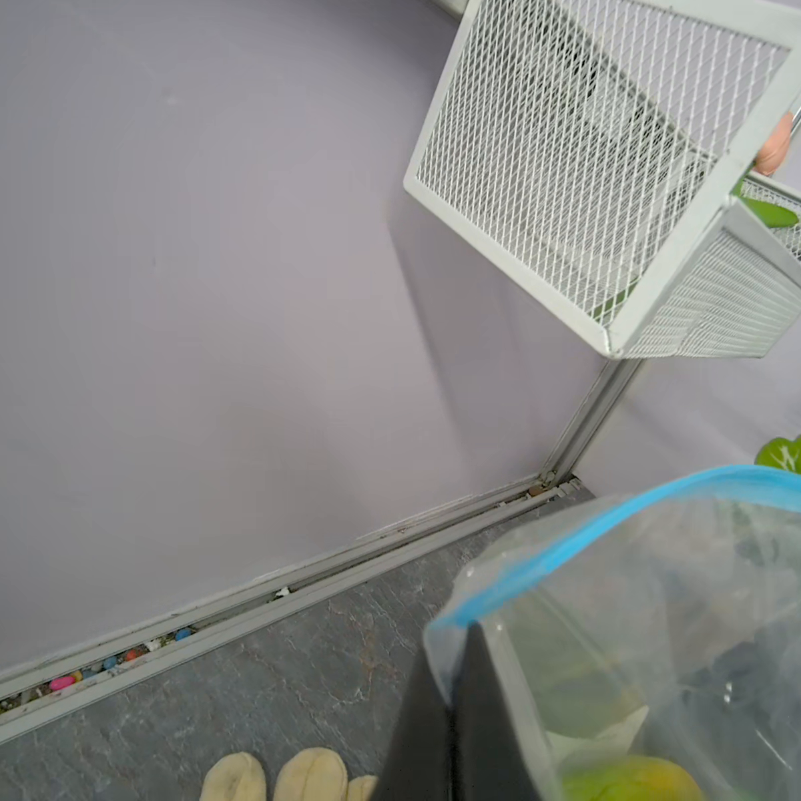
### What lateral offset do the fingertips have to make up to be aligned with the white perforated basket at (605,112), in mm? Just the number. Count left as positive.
-64

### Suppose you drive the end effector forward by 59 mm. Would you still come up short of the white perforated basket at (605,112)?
yes

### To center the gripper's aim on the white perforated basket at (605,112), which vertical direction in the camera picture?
up

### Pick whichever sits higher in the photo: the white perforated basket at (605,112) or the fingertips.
the white perforated basket at (605,112)

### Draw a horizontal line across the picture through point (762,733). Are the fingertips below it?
no

